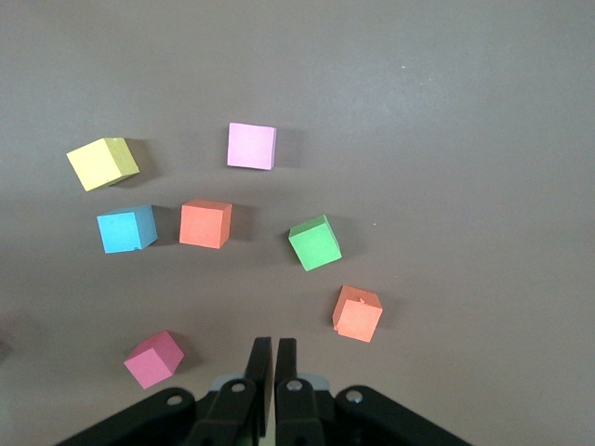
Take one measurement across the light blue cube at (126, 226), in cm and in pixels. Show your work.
True size ≈ 6.5 cm
Edge pixels: (123, 208), (132, 250)
Size in the image = √((132 − 123)² + (250 − 208)²) = 43 px
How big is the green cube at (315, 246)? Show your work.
True size ≈ 7.0 cm
Edge pixels: (305, 222), (323, 264)
Size in the image = √((323 − 305)² + (264 − 222)²) = 46 px
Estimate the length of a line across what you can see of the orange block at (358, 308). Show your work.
True size ≈ 7.8 cm
Edge pixels: (349, 337), (365, 291)
Size in the image = √((365 − 349)² + (337 − 291)²) = 49 px
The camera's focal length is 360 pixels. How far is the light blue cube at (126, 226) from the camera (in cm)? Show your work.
Distance = focal length × true size ÷ size in the image = 360 × 6.5 ÷ 43 = 54.4 cm
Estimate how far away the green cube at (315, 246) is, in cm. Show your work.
Distance = focal length × true size ÷ size in the image = 360 × 7.0 ÷ 46 = 54.8 cm
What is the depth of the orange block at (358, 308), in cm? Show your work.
Distance = focal length × true size ÷ size in the image = 360 × 7.8 ÷ 49 = 57.3 cm
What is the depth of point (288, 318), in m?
0.631
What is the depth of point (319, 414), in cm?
10.5
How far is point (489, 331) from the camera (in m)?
0.624
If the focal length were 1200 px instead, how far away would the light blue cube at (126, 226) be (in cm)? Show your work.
Distance = focal length × true size ÷ size in the image = 1200 × 6.5 ÷ 43 = 181.4 cm
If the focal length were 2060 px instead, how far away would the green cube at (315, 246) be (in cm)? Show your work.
Distance = focal length × true size ÷ size in the image = 2060 × 7.0 ÷ 46 = 313.5 cm
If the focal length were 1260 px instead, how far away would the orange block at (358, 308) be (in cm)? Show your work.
Distance = focal length × true size ÷ size in the image = 1260 × 7.8 ÷ 49 = 200.6 cm
